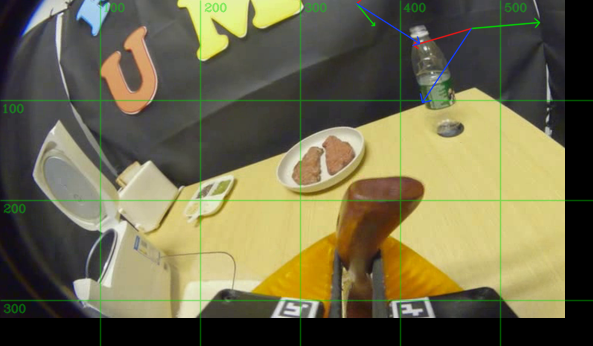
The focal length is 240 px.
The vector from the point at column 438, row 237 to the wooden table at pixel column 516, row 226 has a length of 0.094 m.
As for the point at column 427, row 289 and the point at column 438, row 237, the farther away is the point at column 438, row 237.
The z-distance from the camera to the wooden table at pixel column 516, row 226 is 0.152 m.
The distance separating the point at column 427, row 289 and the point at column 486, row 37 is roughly 0.746 m.
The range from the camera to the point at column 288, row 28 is 0.549 m.
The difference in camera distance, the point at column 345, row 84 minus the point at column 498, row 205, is 0.404 m.
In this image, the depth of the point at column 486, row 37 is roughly 0.402 m.
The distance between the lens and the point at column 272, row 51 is 0.593 m.
